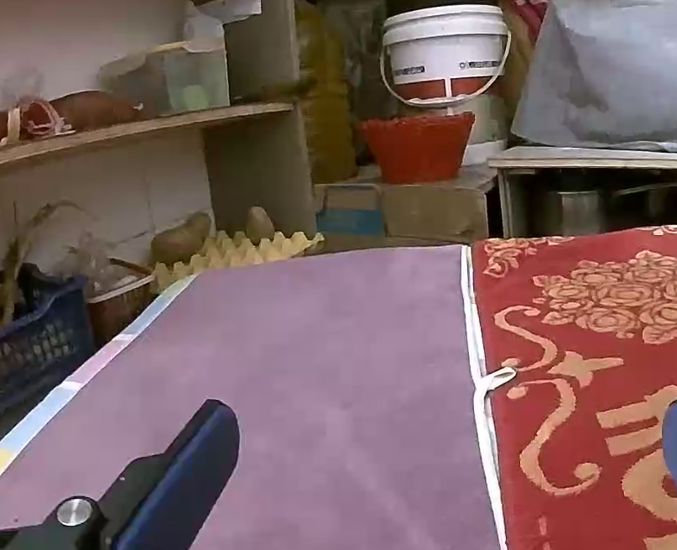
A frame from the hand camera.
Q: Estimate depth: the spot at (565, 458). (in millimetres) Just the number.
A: 243
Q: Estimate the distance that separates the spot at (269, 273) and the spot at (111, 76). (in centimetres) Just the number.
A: 48.9
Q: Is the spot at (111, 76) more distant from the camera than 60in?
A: Nope
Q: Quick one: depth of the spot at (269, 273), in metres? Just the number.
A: 0.635
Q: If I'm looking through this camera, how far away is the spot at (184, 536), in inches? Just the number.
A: 3.5
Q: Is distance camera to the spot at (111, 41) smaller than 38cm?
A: Nope
